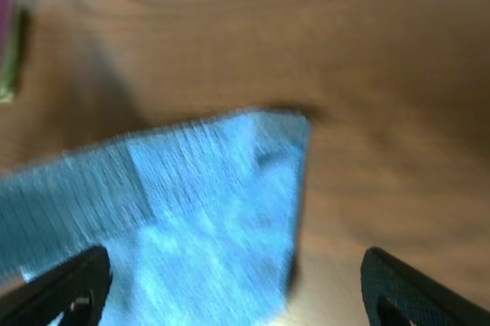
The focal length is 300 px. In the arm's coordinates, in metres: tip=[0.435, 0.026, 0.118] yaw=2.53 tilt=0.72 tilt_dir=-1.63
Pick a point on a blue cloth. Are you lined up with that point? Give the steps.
Blue cloth: pixel (208, 170)
Spot straight below the gripper: (306, 238)
Offset right in the picture ≈ -0.074 m
Offset up in the picture ≈ 0.051 m
Picture right, in the arm's axes = (cos(yaw), sin(yaw)) = (cos(2.53), sin(2.53)) = (-0.819, 0.574)
Picture up, in the arm's axes = (-sin(yaw), cos(yaw)) = (-0.574, -0.819)
Move = offset right * picture right + offset up * picture up = -0.074 * (-0.819, 0.574) + 0.051 * (-0.574, -0.819) = (0.031, -0.084) m
Target = tip + move = (0.435, 0.026) + (0.031, -0.084) = (0.466, -0.058) m
Distance to move = sqrt(0.031^2 + (-0.084)^2) = 0.090 m
Lined up (within 0.02 m)? 0.090 >= 0.02, so no
